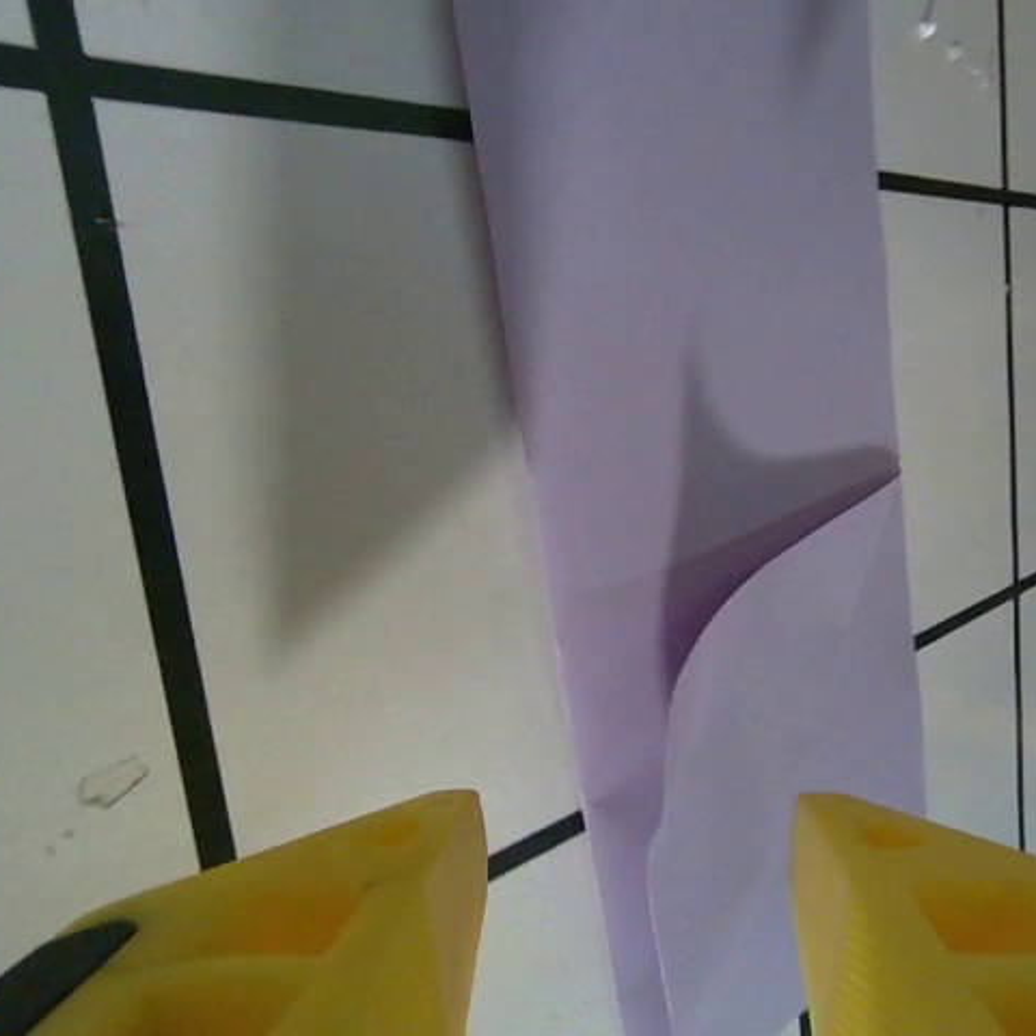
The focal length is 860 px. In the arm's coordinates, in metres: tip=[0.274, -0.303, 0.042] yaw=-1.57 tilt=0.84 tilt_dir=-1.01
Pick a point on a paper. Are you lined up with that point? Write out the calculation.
Paper: at (676, 152)
Spot straight below the gripper: (474, 764)
Error right in the picture ≈ 0.036 m
Error up in the picture ≈ 0.091 m
Picture right, in the arm's axes = (cos(yaw), sin(yaw)) = (cos(-1.57), sin(-1.57)) = (0.001, -1.000)
Picture up, in the arm's axes = (-sin(yaw), cos(yaw)) = (1.000, 0.001)
Move = error right × picture right + error up × picture up = 0.036 × (0.001, -1.000) + 0.091 × (1.000, 0.001) = (0.091, -0.036) m
Goal = tip + move = (0.274, -0.303) + (0.091, -0.036) = (0.365, -0.339) m
Length of the move = √(0.091² + (-0.036)²) = 0.098 m
Lined up (within 0.02 m)? 0.098 ≥ 0.02, so no
